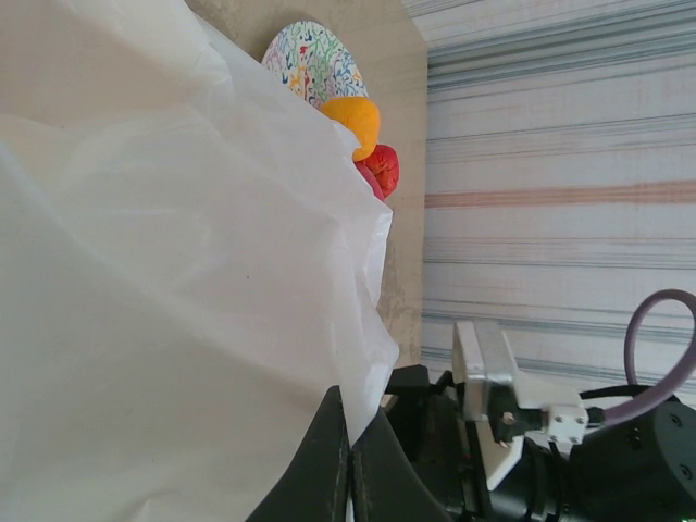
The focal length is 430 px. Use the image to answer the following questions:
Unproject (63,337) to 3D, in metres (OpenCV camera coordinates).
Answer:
(-0.138, 0.039, 0.207)

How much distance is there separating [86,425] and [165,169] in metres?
0.144

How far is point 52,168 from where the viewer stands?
0.671 feet

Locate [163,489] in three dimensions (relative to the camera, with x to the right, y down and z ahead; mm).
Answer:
(-98, 127, 229)

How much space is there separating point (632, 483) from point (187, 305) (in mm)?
251

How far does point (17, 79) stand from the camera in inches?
7.57

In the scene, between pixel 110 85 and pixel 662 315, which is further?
pixel 662 315

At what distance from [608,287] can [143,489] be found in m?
0.714

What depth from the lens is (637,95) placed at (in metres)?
0.661

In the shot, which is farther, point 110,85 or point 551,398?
point 110,85

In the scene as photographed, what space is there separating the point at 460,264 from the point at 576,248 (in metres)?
0.196

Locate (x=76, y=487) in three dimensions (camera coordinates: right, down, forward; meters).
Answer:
(-0.132, 0.114, 0.207)

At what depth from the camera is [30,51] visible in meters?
0.194

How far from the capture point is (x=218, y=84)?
0.261 m

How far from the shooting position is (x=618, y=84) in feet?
2.208

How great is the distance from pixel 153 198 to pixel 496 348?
20.6 centimetres

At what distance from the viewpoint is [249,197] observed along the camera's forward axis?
0.857 feet

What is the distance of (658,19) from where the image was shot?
64.4 cm

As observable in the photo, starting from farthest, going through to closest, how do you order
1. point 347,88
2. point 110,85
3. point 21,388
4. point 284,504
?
point 347,88
point 110,85
point 21,388
point 284,504

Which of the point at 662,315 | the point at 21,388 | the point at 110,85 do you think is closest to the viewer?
the point at 21,388

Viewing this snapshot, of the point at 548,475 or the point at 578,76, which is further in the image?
the point at 578,76

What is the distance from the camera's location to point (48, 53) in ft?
0.656

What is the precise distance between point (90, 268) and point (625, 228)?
0.743 meters
